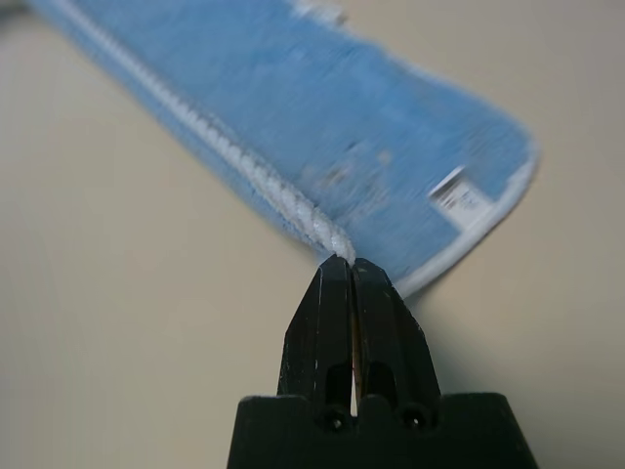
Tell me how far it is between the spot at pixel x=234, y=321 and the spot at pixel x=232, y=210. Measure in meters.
Roughly 0.073 m

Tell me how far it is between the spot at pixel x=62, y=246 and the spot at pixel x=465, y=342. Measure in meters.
Roughly 0.249 m

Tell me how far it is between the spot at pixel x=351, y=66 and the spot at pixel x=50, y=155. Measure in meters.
Roughly 0.236 m

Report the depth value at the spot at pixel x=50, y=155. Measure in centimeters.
Roughly 29.2 cm

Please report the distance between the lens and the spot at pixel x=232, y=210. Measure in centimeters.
Roughly 24.4 cm

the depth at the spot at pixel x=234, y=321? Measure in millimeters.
Roughly 208 mm

